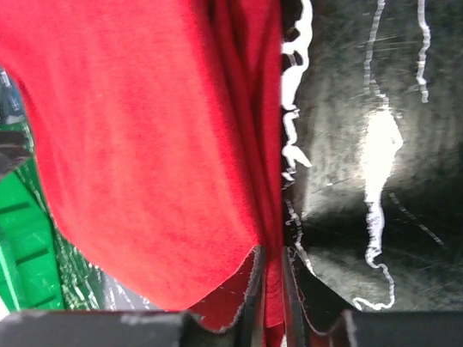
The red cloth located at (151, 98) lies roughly 9.3 centimetres from the fingertips.
